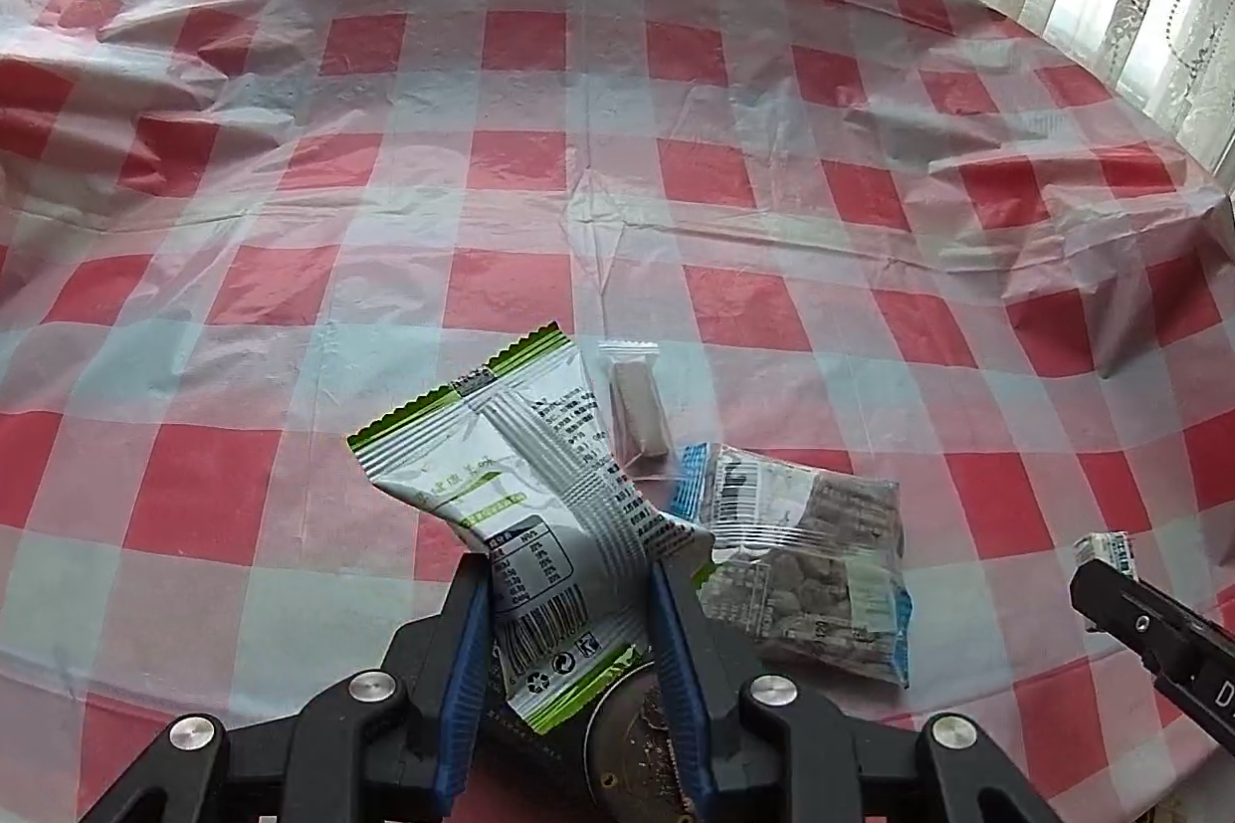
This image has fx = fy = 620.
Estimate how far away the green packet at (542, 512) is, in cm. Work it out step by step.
Physical span ≈ 7.3 cm
Edge pixels: (459, 378), (636, 662)
Span in the image = √((636 - 459)² + (662 - 378)²) = 335 px
Depth = focal length · physical span / span in the image = 620 · 7.3 / 335 = 13.5 cm
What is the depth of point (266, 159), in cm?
32.3
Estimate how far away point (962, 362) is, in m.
0.286
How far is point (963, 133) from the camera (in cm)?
35.0
